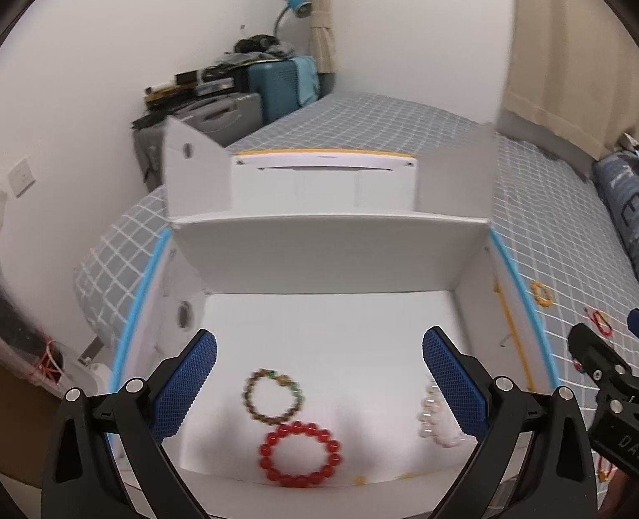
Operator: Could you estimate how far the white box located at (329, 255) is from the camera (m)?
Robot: 0.265
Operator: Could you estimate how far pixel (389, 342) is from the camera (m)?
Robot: 0.273
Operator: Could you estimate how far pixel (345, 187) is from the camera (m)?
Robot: 0.449
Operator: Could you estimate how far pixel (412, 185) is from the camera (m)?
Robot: 0.449
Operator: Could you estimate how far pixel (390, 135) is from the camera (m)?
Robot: 0.798
